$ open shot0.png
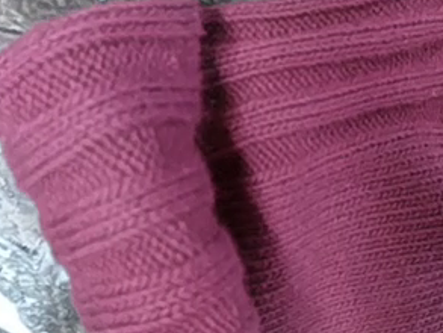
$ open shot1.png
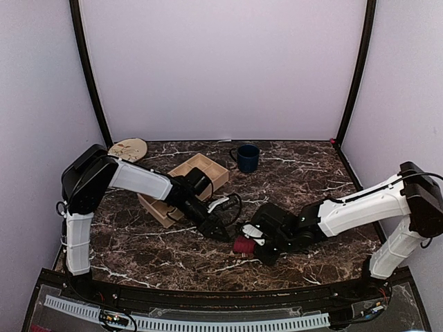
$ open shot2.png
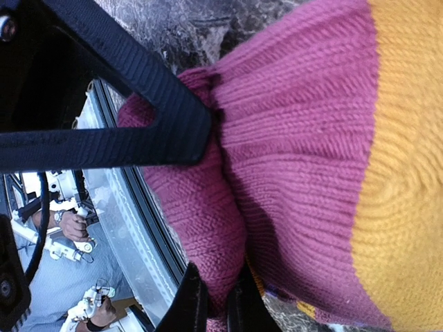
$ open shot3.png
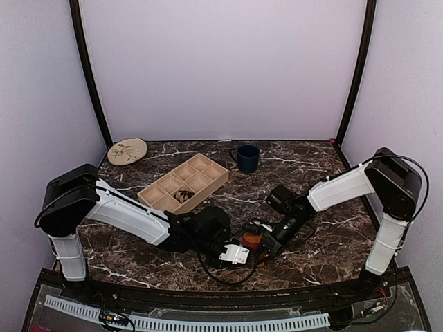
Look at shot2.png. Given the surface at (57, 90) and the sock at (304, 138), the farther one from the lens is the surface at (57, 90).
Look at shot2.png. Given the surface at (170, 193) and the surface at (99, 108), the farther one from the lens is the surface at (99, 108).
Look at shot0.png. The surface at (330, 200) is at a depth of 87 mm.
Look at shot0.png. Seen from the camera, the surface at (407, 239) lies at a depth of 88 mm.
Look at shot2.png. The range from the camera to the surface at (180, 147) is 62 mm.
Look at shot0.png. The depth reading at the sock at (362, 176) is 87 mm.
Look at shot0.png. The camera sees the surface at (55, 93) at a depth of 60 mm.
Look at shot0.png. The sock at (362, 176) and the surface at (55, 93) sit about 53 mm from each other.
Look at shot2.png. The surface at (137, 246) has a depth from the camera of 268 mm.
